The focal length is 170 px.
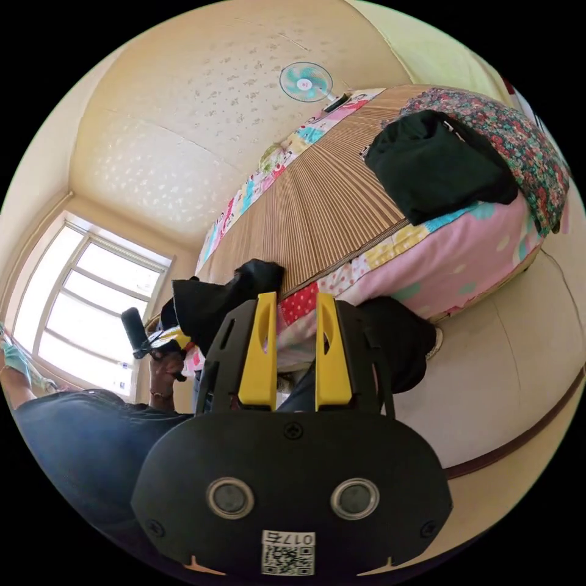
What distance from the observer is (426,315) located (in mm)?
444

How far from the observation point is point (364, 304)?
0.336m
